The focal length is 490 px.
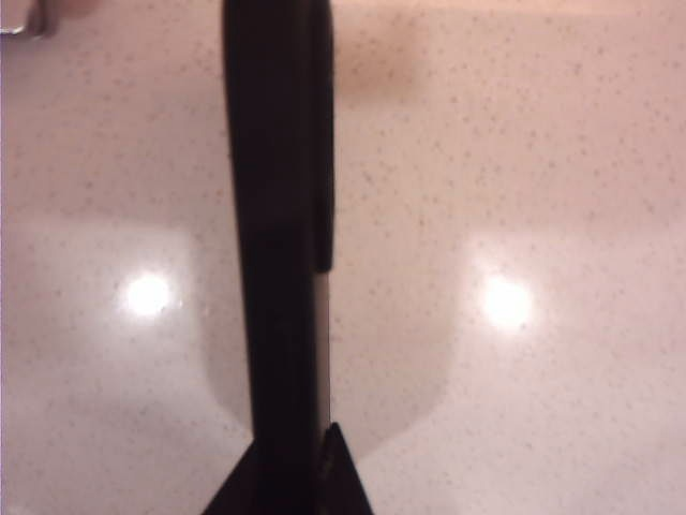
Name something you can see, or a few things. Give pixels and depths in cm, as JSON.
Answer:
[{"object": "table", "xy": [515, 162], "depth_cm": 14.5}, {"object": "phone", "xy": [272, 215], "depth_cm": 6.1}]

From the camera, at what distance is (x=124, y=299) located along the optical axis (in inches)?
6.24

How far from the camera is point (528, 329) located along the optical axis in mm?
164

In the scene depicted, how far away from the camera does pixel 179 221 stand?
0.151m

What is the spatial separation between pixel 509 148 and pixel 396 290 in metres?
0.055

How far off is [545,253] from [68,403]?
170 millimetres

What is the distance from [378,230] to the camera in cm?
15.1

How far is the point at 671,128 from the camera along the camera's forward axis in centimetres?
14.1

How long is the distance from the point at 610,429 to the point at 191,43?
19.0 cm

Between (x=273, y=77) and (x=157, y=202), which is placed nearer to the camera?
(x=273, y=77)

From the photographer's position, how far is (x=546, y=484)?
188mm

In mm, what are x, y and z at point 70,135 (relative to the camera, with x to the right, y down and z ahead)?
(-81, -35, 142)

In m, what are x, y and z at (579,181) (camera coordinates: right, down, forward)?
(0.069, -0.022, 0.147)

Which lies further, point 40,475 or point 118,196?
point 40,475

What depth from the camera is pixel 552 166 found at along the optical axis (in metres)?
0.145

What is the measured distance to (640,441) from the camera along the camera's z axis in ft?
0.596

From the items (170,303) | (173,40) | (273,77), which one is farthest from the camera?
(170,303)

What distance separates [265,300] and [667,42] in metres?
0.136
